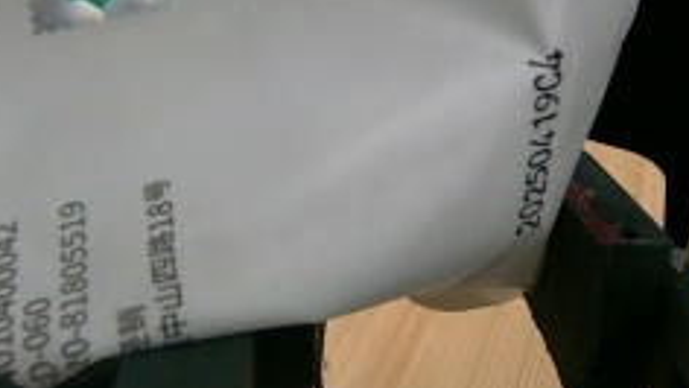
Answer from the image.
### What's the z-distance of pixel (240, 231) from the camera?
2.4 inches

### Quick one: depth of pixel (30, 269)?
2.4 inches

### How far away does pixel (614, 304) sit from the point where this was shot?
2.8 inches

